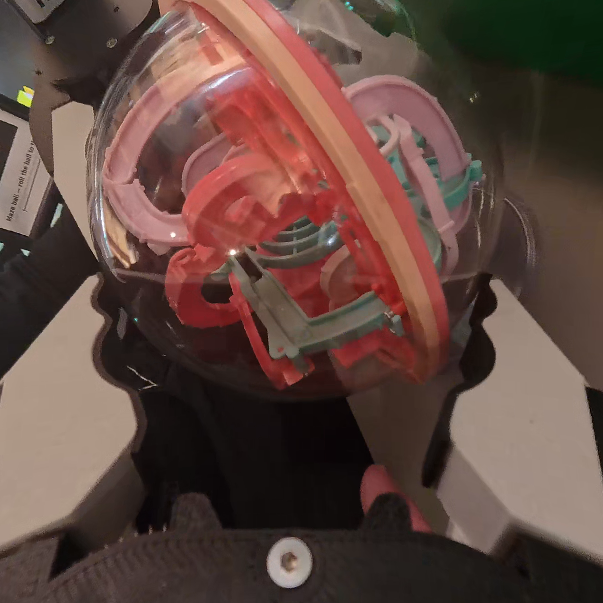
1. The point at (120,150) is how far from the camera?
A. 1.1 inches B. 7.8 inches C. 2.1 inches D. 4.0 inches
D. 4.0 inches
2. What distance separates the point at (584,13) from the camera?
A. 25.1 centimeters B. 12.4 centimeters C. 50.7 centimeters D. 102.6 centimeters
B. 12.4 centimeters
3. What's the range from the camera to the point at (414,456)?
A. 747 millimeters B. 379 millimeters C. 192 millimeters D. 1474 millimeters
C. 192 millimeters
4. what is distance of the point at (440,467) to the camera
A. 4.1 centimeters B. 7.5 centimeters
B. 7.5 centimeters
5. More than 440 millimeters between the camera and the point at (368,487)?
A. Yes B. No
B. No
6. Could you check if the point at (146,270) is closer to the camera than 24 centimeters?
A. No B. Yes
B. Yes
